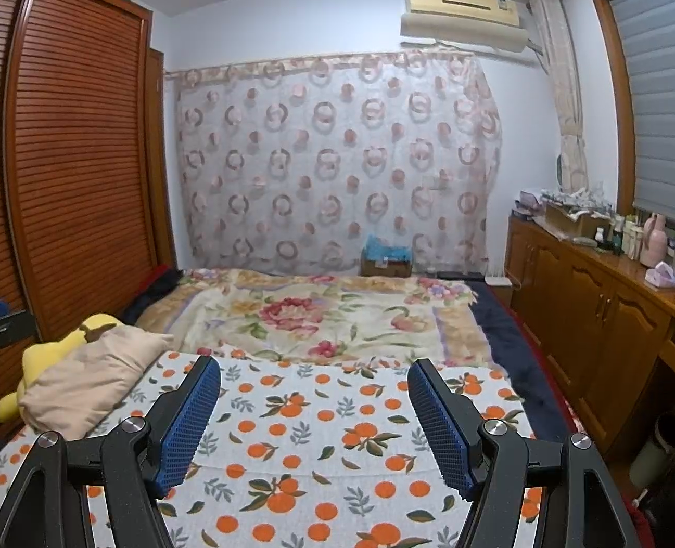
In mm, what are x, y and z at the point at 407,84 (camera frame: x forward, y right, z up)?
(1840, 486, 1259)

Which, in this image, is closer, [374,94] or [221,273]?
[221,273]

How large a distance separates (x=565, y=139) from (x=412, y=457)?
2158 mm

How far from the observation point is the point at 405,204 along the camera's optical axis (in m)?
2.115

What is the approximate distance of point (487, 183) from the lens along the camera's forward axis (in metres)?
1.995

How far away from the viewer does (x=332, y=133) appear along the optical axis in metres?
2.007

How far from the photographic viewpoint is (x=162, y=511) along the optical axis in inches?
8.55

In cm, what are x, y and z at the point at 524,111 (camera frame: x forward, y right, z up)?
(179.9, 136.0, 115.8)

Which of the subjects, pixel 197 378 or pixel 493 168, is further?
pixel 493 168

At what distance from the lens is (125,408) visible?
352 mm

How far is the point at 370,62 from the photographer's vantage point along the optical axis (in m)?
1.809

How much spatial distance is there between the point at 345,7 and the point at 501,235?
1990mm

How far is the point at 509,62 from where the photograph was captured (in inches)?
66.45

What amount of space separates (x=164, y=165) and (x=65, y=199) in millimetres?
1420

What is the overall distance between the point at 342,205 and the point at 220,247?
0.970 meters

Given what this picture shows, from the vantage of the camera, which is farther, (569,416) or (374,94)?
(374,94)

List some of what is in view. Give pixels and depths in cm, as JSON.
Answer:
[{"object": "beige garment", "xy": [88, 385], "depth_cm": 33.2}]

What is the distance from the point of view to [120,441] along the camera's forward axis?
0.060 m
